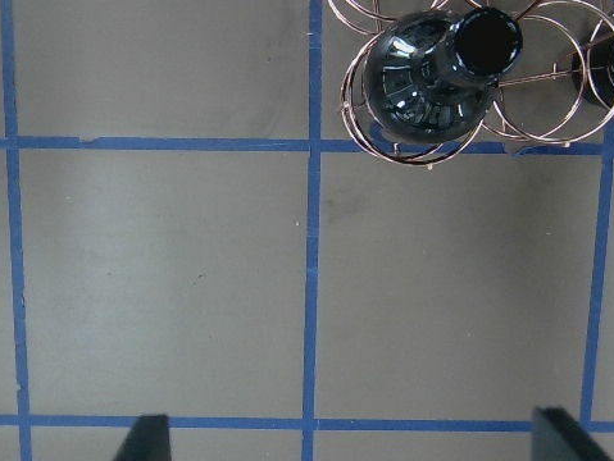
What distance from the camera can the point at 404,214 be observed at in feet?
1.59

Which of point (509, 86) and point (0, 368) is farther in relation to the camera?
point (0, 368)

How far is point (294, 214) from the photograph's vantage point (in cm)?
48.6

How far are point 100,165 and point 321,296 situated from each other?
21.0 centimetres

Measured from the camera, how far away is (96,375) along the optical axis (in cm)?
51.2

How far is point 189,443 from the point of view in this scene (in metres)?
0.52

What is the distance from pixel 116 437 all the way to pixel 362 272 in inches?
10.14

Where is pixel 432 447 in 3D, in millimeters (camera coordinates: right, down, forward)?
(109, 188, 523)

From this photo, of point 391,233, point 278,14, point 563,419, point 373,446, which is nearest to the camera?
point 563,419

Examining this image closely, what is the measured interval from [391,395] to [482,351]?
0.09 metres

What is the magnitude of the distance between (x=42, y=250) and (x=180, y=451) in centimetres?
20.9

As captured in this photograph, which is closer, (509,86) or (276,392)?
(509,86)

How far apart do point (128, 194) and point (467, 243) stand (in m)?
0.28

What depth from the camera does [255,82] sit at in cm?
46.7

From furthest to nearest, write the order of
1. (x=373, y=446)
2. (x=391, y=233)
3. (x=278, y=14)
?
(x=373, y=446), (x=391, y=233), (x=278, y=14)

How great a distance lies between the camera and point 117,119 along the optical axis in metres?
0.47

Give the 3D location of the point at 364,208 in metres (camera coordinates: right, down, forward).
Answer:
(0.047, -0.019, 0.485)

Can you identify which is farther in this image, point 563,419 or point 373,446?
point 373,446

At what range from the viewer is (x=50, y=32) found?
18.10 inches

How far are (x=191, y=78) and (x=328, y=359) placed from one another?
0.849 feet

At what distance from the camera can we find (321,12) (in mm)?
457

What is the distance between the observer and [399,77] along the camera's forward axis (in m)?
0.30

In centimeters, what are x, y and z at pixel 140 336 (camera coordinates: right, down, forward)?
(-14.1, 8.9, 50.6)
